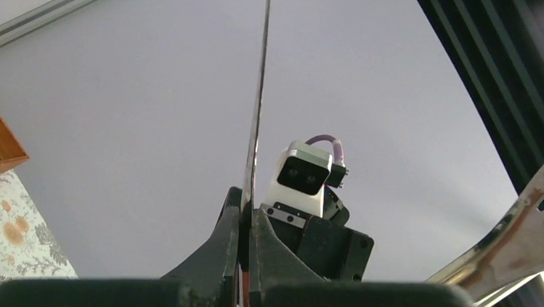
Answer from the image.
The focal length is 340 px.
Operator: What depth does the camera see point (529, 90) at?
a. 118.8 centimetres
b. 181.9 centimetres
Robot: b
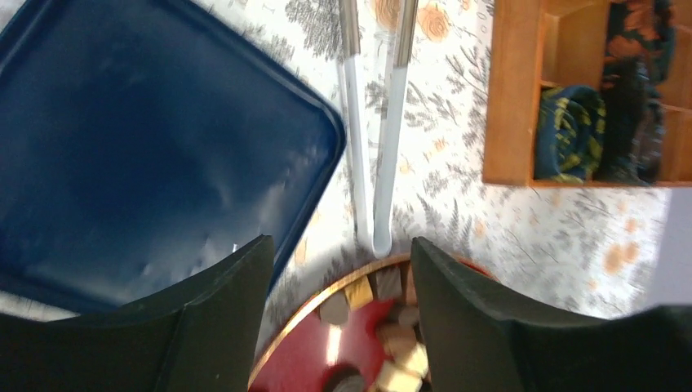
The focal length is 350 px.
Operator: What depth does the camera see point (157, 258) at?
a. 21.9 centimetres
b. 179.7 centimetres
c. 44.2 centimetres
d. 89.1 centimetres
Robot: a
